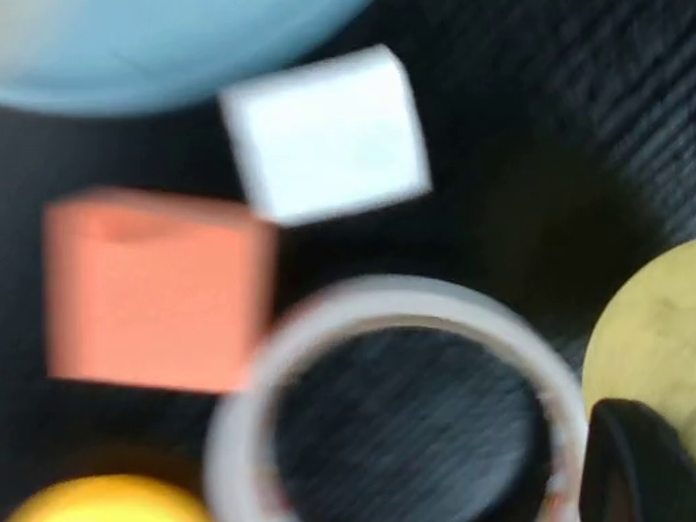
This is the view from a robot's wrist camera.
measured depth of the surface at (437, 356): 21 cm.
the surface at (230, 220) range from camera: 19 cm.
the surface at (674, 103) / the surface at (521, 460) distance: 10 cm.
